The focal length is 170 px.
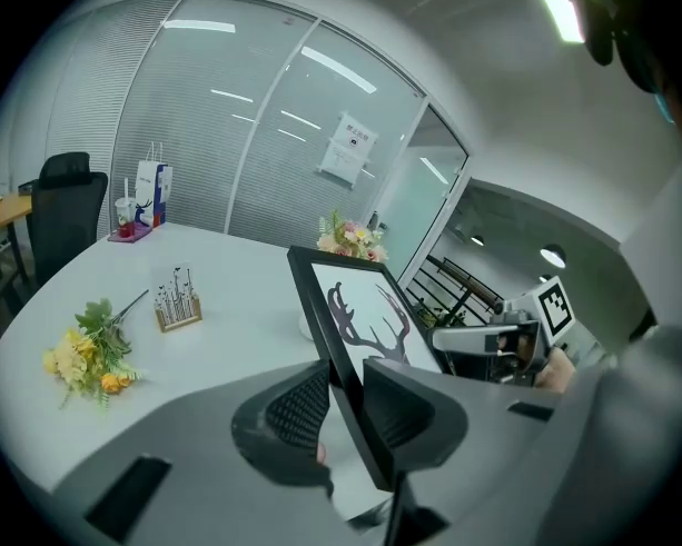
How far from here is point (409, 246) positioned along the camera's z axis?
2122 millimetres

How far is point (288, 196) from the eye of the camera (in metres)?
1.202

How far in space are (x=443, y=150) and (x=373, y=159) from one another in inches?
54.78

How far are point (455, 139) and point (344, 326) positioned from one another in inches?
94.46

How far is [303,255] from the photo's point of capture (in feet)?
0.472

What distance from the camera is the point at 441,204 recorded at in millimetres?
1793

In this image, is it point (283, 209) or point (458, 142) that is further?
point (458, 142)

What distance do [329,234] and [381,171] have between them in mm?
1366

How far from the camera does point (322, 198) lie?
130.7cm

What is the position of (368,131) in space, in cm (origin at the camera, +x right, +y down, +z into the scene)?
(21.6, -113.7, 110.5)

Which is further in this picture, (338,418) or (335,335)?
(338,418)

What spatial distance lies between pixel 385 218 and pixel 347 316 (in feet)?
8.869

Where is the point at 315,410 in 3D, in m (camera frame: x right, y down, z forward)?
(-0.016, 0.082, 0.082)

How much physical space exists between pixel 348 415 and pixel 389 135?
1.719m

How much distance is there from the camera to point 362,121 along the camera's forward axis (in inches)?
41.25

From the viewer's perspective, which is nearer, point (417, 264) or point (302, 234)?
point (302, 234)

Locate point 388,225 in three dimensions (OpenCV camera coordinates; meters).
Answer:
(0.739, -0.746, 2.491)

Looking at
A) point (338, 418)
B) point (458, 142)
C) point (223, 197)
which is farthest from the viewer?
point (458, 142)

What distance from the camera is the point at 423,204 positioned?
2.009 m

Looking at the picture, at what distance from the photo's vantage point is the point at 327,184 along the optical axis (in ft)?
4.111

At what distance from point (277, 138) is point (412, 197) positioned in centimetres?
190.8

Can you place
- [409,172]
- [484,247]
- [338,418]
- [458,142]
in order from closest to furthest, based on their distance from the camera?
[338,418]
[458,142]
[409,172]
[484,247]

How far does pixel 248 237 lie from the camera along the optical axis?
1.244 metres
